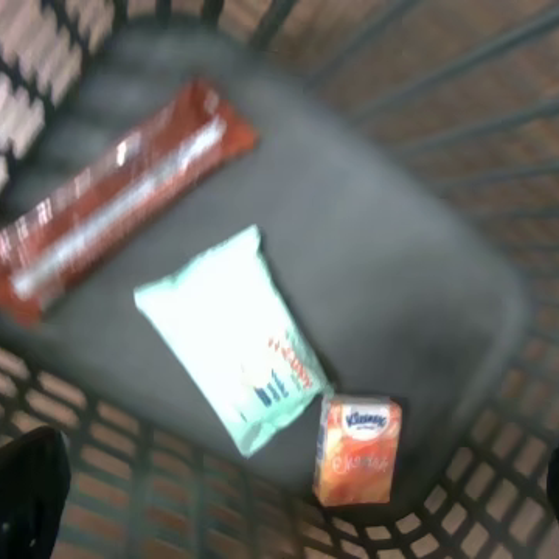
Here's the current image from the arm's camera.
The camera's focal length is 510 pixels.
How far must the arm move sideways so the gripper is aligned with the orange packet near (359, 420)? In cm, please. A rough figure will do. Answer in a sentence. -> The left/right gap between the gripper fingers and the orange packet near (359, 420) measures 4 cm right.
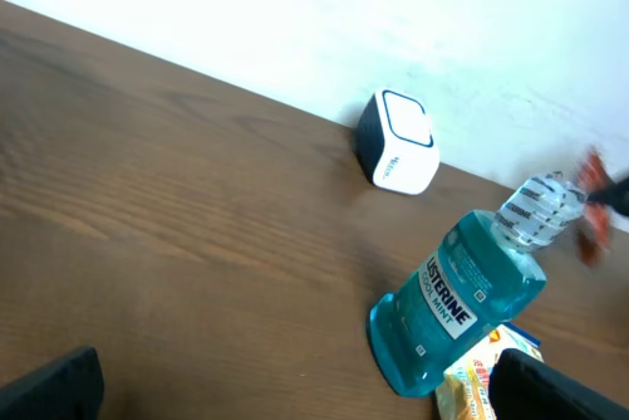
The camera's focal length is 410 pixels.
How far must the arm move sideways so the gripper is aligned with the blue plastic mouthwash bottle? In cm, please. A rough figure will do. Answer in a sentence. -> The left/right gap between the gripper fingers and the blue plastic mouthwash bottle measures 11 cm right.
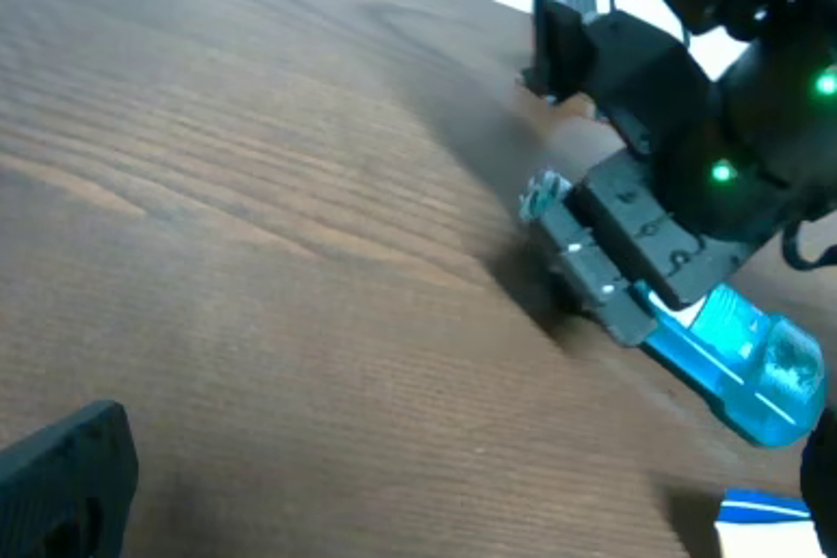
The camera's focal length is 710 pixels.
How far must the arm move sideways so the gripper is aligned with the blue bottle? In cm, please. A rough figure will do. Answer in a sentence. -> The left/right gap between the gripper fingers and the blue bottle measures 12 cm right.
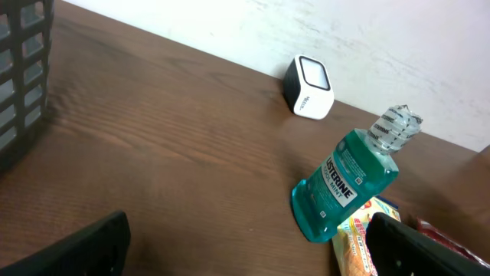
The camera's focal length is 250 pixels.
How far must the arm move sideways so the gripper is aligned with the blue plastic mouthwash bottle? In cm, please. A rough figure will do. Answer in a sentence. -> The left/right gap between the gripper fingers and the blue plastic mouthwash bottle measures 11 cm right.
